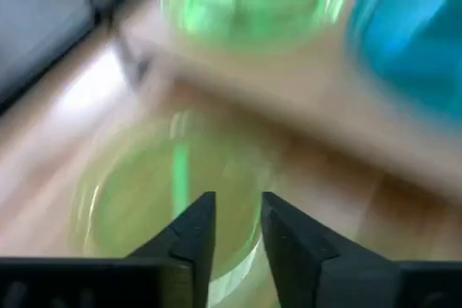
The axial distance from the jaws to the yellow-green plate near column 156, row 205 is 9.3 cm.
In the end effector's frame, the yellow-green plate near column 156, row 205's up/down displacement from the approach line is 5.4 cm down.
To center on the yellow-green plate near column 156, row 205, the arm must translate left.
